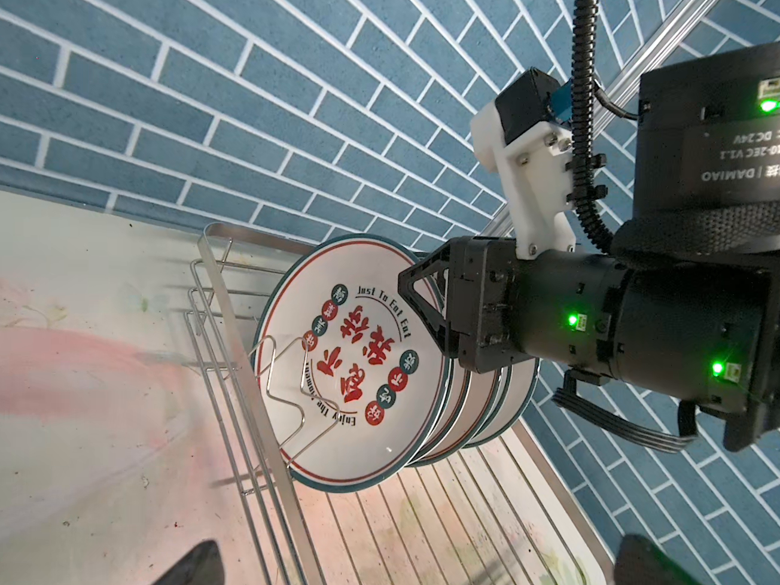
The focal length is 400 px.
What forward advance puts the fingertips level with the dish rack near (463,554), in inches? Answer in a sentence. The fingertips would draw level with the dish rack near (463,554) after a forward move of 8.9 inches.
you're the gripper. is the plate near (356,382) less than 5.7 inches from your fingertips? no
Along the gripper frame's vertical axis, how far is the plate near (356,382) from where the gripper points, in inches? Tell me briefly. Move the gripper 4.9 inches down.
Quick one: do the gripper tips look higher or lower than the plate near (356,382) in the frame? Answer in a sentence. The gripper tips are lower in the frame.
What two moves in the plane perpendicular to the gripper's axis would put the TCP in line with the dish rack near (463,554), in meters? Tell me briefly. It's 0.053 meters right and 0.320 meters down.
